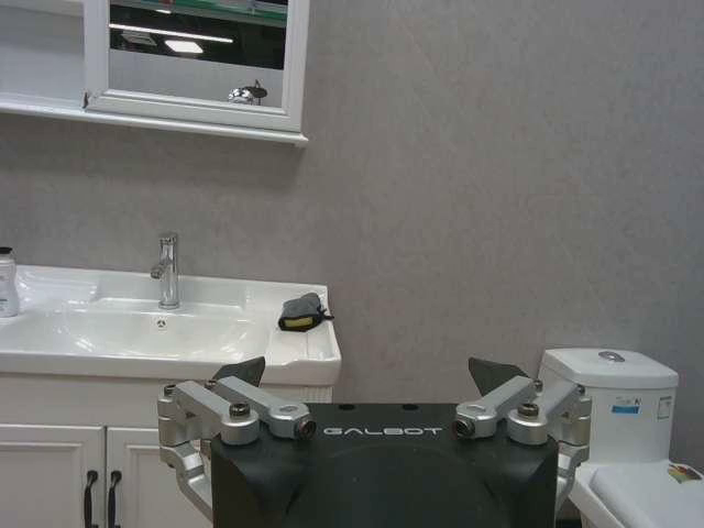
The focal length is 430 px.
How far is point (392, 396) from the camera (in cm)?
118.9
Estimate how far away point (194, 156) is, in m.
1.02
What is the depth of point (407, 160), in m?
1.07
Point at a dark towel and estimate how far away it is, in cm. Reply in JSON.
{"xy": [299, 314], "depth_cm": 93.9}
